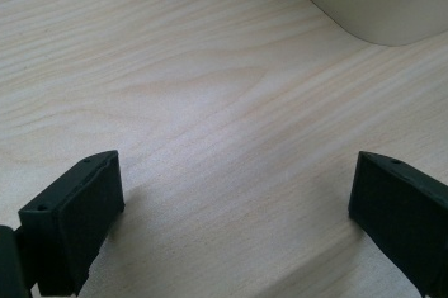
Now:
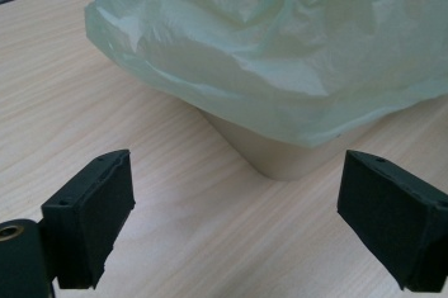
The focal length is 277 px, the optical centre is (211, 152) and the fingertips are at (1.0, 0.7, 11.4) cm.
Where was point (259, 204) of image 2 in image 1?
[346, 66]
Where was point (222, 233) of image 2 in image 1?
[294, 90]
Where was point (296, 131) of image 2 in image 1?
out of view
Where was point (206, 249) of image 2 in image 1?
[270, 104]
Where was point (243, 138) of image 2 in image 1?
out of view
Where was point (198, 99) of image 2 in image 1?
out of view
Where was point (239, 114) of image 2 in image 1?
out of view
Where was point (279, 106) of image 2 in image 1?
out of view
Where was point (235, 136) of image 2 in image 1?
out of view
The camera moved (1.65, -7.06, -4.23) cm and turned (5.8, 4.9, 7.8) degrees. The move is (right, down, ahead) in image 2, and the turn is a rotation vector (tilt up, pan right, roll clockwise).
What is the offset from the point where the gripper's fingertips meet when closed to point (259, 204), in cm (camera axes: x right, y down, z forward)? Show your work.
Same point in image 1: (346, 66)
Lens distortion: small
Corrected for the turn = (346, 66) rotated by (-5.8, -4.9, -7.8) degrees = (304, 84)
Shift in y = 84 − 204 = -120 px
Pixels from centre = 84 − 152 = -68 px
Depth = (focal length × move down − pixels from centre × move ahead) ÷ shift = (277 × (-7.06) − (-68) × (-4.23)) ÷ (-120) = (-1955.62 − 287.64) ÷ (-120) = -2243.26 ÷ (-120) = 18.7 cm
Right of the camera = (x − centre x) × depth ÷ focal length = (259 − 211) × 18.7 ÷ 277 = 3.2 cm
Down from the camera = (y − centre y) × depth ÷ focal length = (204 − 152) × 18.7 ÷ 277 = 3.5 cm
From the fingertips = (right, down, depth) − fingertips = (3.2, 3.5, 18.7) − (1.0, 0.7, 11.4) = (2.2, 2.8, 7.3) cm
Would closing now pinch that exact spot? no
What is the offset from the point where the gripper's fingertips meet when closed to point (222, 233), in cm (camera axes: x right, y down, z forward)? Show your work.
Same point in image 1: (294, 90)
Lens distortion: small
Corrected for the turn = (294, 90) rotated by (-5.8, -4.9, -7.8) degrees = (261, 111)
Shift in y = 111 − 233 = -122 px
Pixels from centre = 111 − 152 = -41 px
Depth = (focal length × move down − pixels from centre × move ahead) ÷ shift = (277 × (-7.06) − (-41) × (-4.23)) ÷ (-122) = (-1955.62 − 173.43) ÷ (-122) = -2129.05 ÷ (-122) = 17.5 cm
Right of the camera = (x − centre x) × depth ÷ focal length = (222 − 211) × 17.5 ÷ 277 = 0.7 cm
Down from the camera = (y − centre y) × depth ÷ focal length = (233 − 152) × 17.5 ÷ 277 = 5.1 cm
From the fingertips = (right, down, depth) − fingertips = (0.7, 5.1, 17.5) − (1.0, 0.7, 11.4) = (-0.3, 4.4, 6.1) cm
Would closing now pinch that exact spot? no
